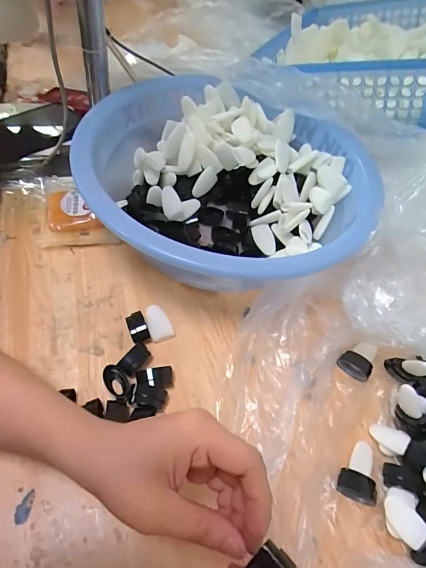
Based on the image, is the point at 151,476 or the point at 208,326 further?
the point at 208,326

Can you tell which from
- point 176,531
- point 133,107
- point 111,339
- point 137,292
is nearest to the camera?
point 176,531

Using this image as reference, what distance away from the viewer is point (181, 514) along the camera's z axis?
0.662ft

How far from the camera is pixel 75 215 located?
426mm

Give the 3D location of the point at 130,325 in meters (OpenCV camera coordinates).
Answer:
(-0.086, 0.043, 0.384)

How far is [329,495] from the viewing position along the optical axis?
306 millimetres

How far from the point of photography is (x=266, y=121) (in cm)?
51.5

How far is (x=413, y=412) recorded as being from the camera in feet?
1.11

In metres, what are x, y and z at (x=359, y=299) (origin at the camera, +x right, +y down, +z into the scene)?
(0.147, 0.016, 0.370)

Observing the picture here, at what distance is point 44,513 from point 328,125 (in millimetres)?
534

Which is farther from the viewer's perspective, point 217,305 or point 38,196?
point 38,196

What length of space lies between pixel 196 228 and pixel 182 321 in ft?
0.46

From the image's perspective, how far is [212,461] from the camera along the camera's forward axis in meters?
0.20

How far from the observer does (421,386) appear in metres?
0.38

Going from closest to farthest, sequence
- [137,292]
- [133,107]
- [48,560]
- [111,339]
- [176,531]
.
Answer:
[176,531] < [48,560] < [111,339] < [137,292] < [133,107]

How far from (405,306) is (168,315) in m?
0.25

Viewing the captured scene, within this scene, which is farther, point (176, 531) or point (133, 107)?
point (133, 107)

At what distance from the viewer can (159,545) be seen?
28.3 cm

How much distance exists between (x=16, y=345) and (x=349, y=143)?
1.489 feet

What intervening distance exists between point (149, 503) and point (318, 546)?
7.03 inches

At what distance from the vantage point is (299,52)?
2.259 ft

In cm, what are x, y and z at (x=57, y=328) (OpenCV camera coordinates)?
(-16.1, 4.6, 38.0)

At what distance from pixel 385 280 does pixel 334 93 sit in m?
0.28
